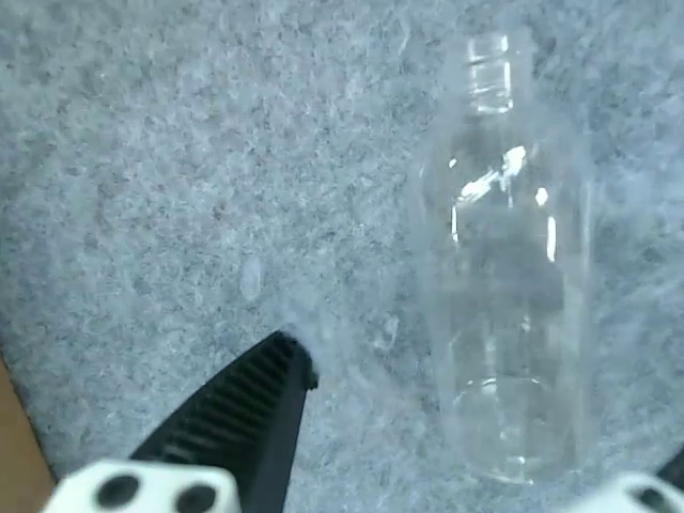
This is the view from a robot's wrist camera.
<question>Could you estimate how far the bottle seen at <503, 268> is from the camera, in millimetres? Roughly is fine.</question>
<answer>144</answer>
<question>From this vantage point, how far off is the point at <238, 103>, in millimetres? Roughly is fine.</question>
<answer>127</answer>
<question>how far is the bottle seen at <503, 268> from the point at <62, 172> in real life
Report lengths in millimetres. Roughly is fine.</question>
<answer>131</answer>
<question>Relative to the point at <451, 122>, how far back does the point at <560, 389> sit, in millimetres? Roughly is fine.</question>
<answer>36</answer>
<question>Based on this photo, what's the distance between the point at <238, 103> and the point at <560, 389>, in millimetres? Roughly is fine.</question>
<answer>136</answer>
